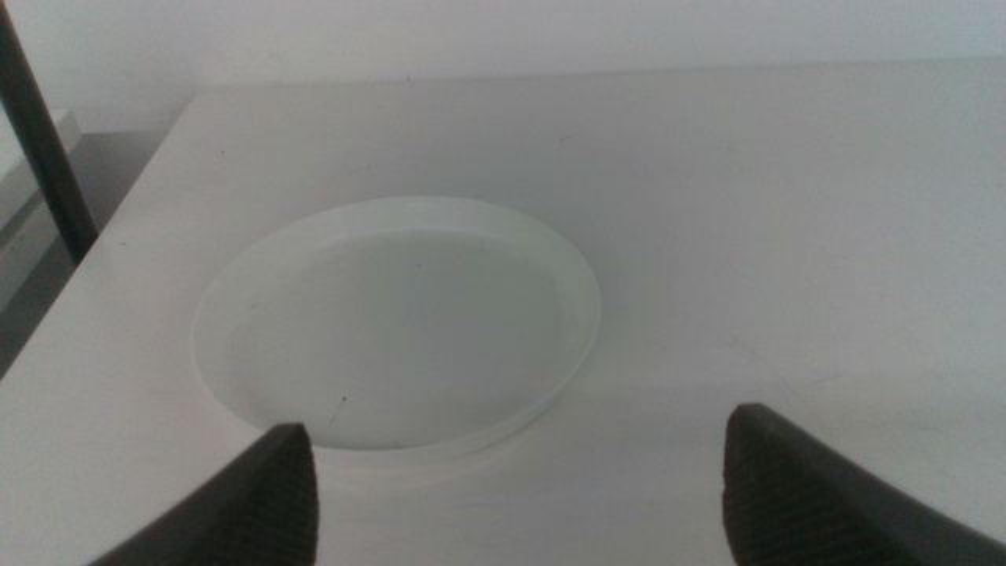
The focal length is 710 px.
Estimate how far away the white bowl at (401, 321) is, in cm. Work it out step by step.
Physical size ≈ 18.5 cm
Opposite edges: (201, 303), (594, 344)
Size in the image = sqrt((594 - 201)^2 + (344 - 303)^2) = 395 px
Distance = focal length * physical size / size in the image = 710 * 18.5 / 395 = 33.3 cm
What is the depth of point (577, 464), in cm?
27.8
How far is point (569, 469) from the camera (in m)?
0.28
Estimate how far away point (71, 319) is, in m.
0.36
